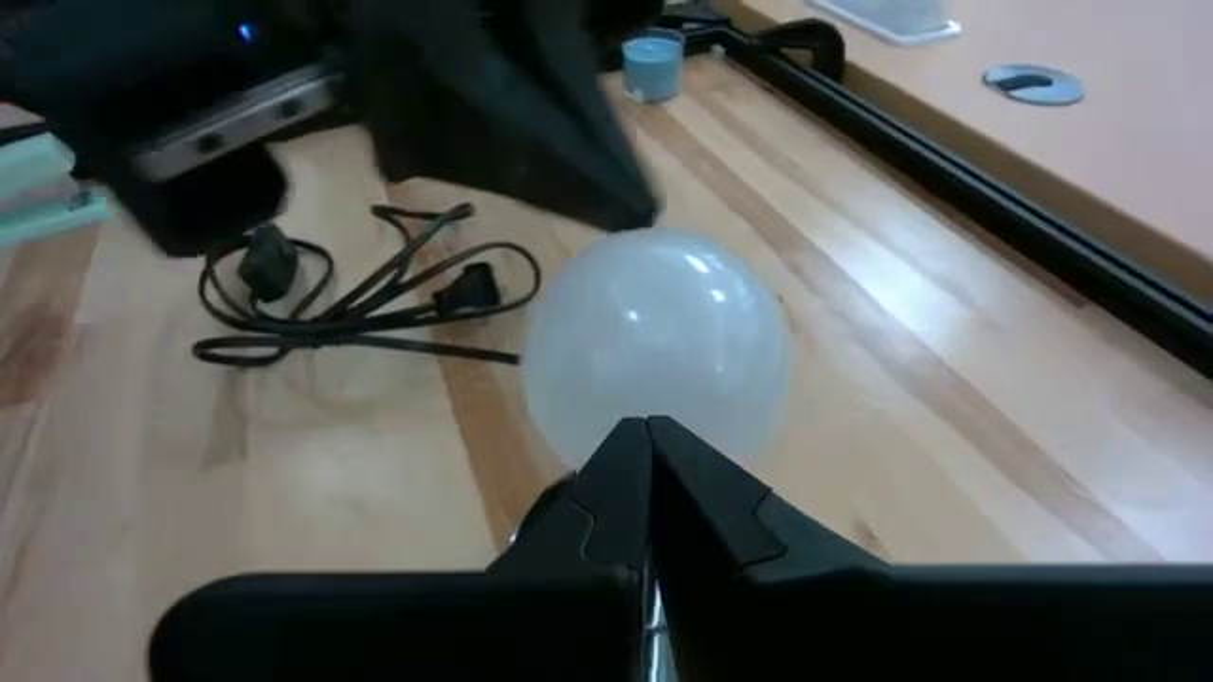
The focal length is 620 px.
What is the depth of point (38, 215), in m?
0.396
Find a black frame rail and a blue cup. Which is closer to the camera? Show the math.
Black frame rail: at (1130, 292), depth ≈ 31.4 cm
Blue cup: at (654, 46), depth ≈ 50.1 cm
Compare the depths: 31.4 < 50.1
Closer to the camera: black frame rail
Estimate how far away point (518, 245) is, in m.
0.375
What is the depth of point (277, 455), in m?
0.274
